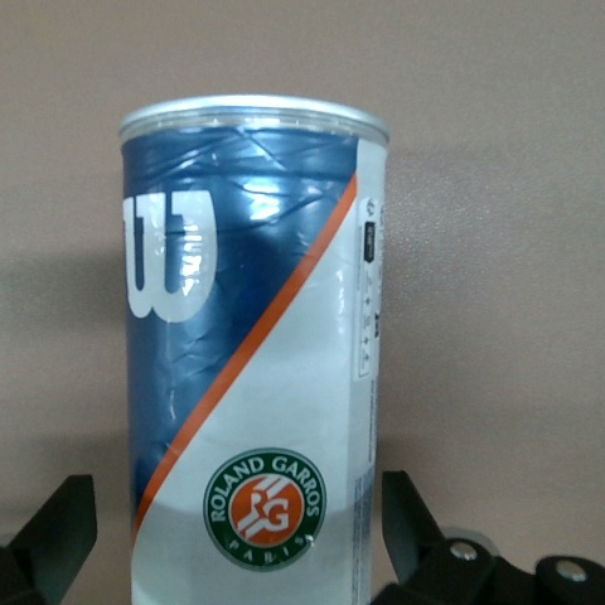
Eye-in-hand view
(1) Based on the hand-eye camera, up or down to aim at the can at 252,192? Use a full sentence.
Solution: Judging by the wrist camera, the tool tip reaches alignment with the can at 252,192 by moving up.
(2) left/right distance from the fingertips to the can at 252,192
Use a full sentence.
Solution: In the left-right direction, the can at 252,192 is displaced from the claw by 6 mm right.
(3) What's the depth of the can at 252,192 in this frame? Use a full sentence.
Solution: Relative to the camera, the can at 252,192 sits at a depth of 108 mm.
